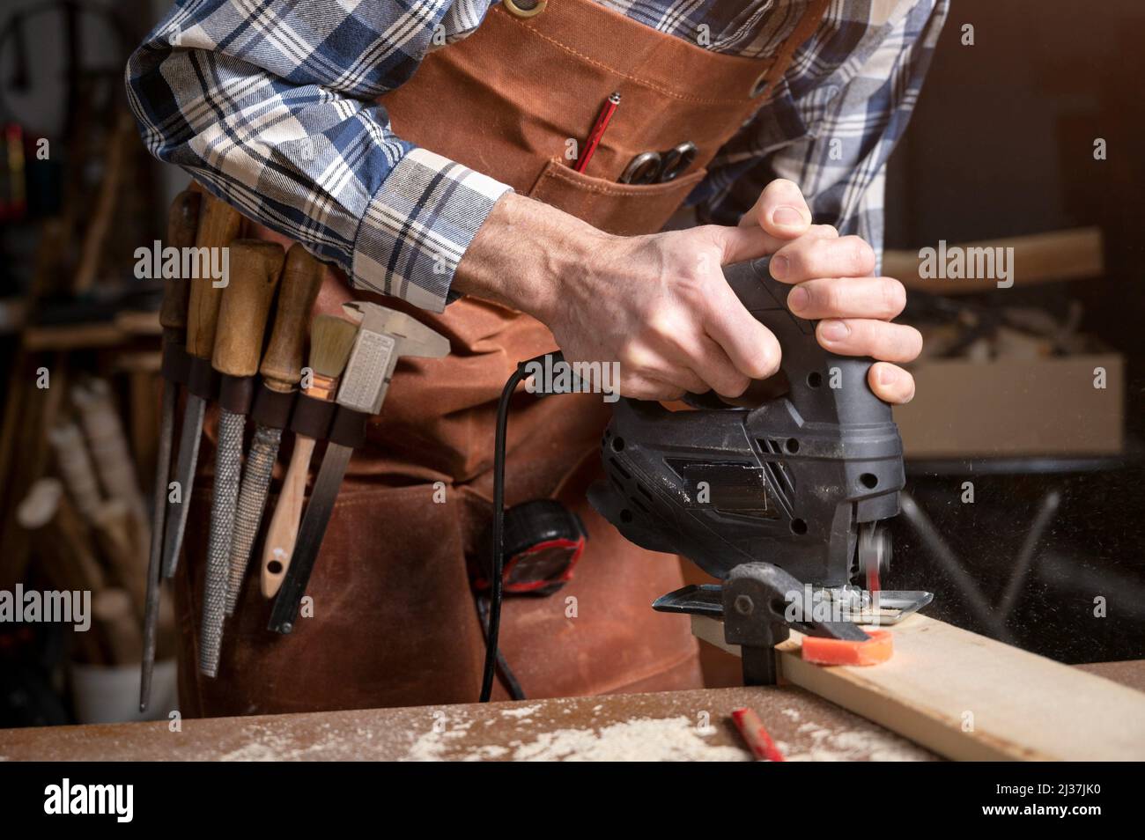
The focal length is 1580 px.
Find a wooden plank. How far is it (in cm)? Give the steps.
Location: (1025, 264)
Edges: (885, 274), (1103, 251)
Apparent size = sqrt((1103 - 885)**2 + (274 - 251)**2) = 219 px
Physical size ~ 20.8 cm
Distance = focal length * physical size / apparent size = 1580 * 20.8 / 219 = 150.1 cm
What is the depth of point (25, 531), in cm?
183.7
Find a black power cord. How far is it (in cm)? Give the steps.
Location: (502, 518)
Edges: (481, 699), (519, 363)
Apparent size = sqrt((519 - 481)**2 + (699 - 363)**2) = 338 px
Physical size ~ 21.1 cm
Distance = focal length * physical size / apparent size = 1580 * 21.1 / 338 = 98.6 cm
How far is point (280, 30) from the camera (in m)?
0.864
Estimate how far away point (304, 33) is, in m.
0.867
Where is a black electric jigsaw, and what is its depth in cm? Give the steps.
Location: (767, 492)
Edges: (726, 269), (808, 633)
Apparent size = sqrt((808 - 726)**2 + (633 - 269)**2) = 373 px
Physical size ~ 20.6 cm
Distance = focal length * physical size / apparent size = 1580 * 20.6 / 373 = 87.3 cm
